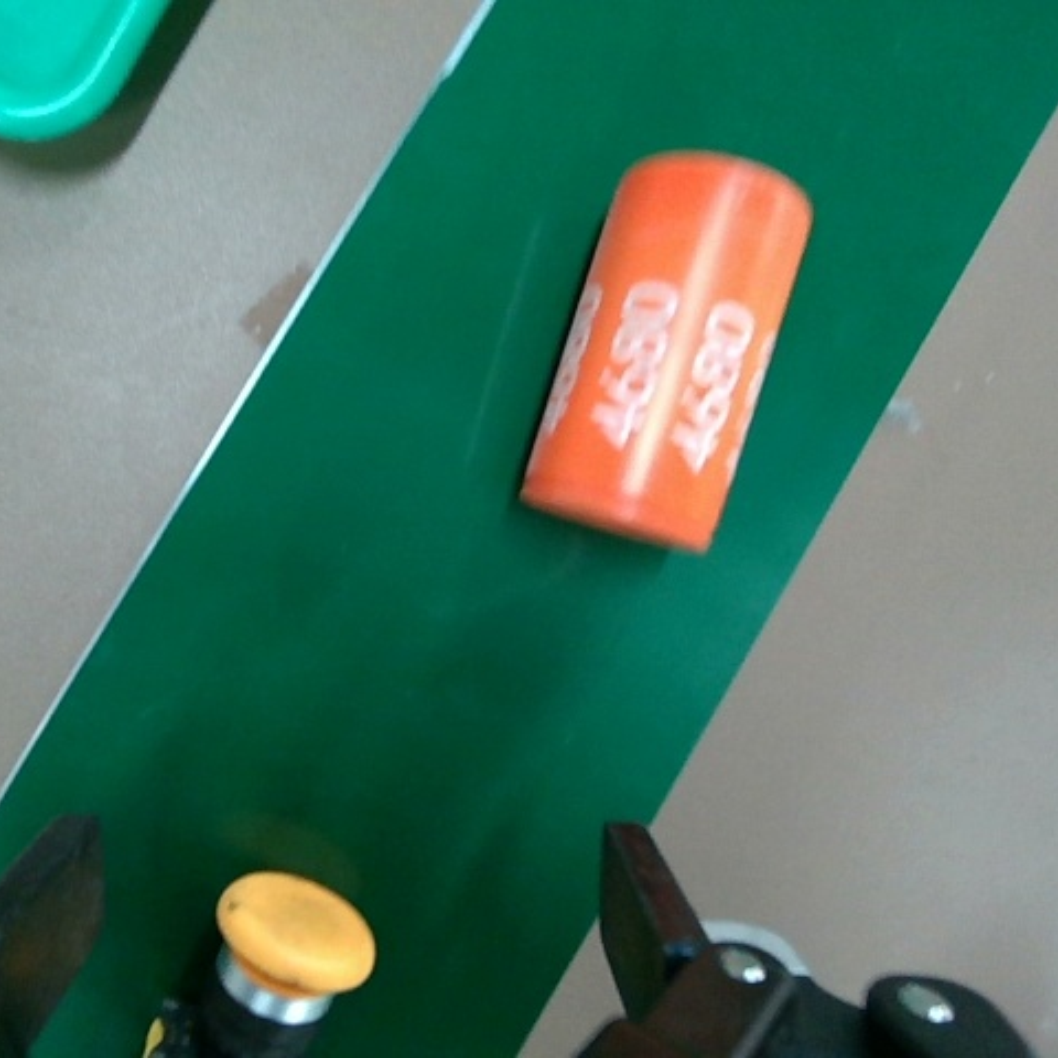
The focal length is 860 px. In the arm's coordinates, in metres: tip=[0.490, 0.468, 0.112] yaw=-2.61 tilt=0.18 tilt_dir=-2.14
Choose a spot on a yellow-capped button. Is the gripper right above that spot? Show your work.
Yellow-capped button: pixel (289, 931)
Where the gripper would land: (340, 769)
Error right in the image: about -0.013 m
Error up in the image: about -0.030 m
Image right, in the arm's axes = (cos(yaw), sin(yaw)) = (cos(-2.61), sin(-2.61)) = (-0.862, -0.507)
Image up, in the arm's axes = (-sin(yaw), cos(yaw)) = (0.507, -0.862)
Move = error right * image right + error up * image up = -0.013 * (-0.862, -0.507) + (-0.030) * (0.507, -0.862) = (-0.004, 0.032) m
Goal = tip + move = (0.490, 0.468) + (-0.004, 0.032) = (0.486, 0.500) m
Distance to move = sqrt((-0.004)^2 + 0.032^2) = 0.032 m
Lined up (within 0.02 m)? 0.032 >= 0.02, so no
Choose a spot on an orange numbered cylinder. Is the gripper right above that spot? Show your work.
Orange numbered cylinder: pixel (686, 292)
Where the gripper would land: (340, 769)
Error right in the image: about 0.078 m
Error up in the image: about 0.112 m
Image right, in the arm's axes = (cos(yaw), sin(yaw)) = (cos(-2.61), sin(-2.61)) = (-0.862, -0.507)
Image up, in the arm's axes = (-sin(yaw), cos(yaw)) = (0.507, -0.862)
Move = error right * image right + error up * image up = 0.078 * (-0.862, -0.507) + 0.112 * (0.507, -0.862) = (-0.010, -0.136) m
Goal = tip + move = (0.490, 0.468) + (-0.010, -0.136) = (0.480, 0.332) m
Distance to move = sqrt((-0.010)^2 + (-0.136)^2) = 0.136 m
Lined up (within 0.02 m)? 0.136 >= 0.02, so no
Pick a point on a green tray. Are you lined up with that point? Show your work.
Green tray: pixel (20, 67)
Where the gripper would land: (340, 769)
Error right in the image: about -0.087 m
Error up in the image: about 0.196 m
Image right, in the arm's axes = (cos(yaw), sin(yaw)) = (cos(-2.61), sin(-2.61)) = (-0.862, -0.507)
Image up, in the arm's axes = (-sin(yaw), cos(yaw)) = (0.507, -0.862)
Move = error right * image right + error up * image up = -0.087 * (-0.862, -0.507) + 0.196 * (0.507, -0.862) = (0.174, -0.125) m
Goal = tip + move = (0.490, 0.468) + (0.174, -0.125) = (0.664, 0.343) m
Distance to move = sqrt(0.174^2 + (-0.125)^2) = 0.214 m
Lined up (within 0.02 m)? 0.214 >= 0.02, so no
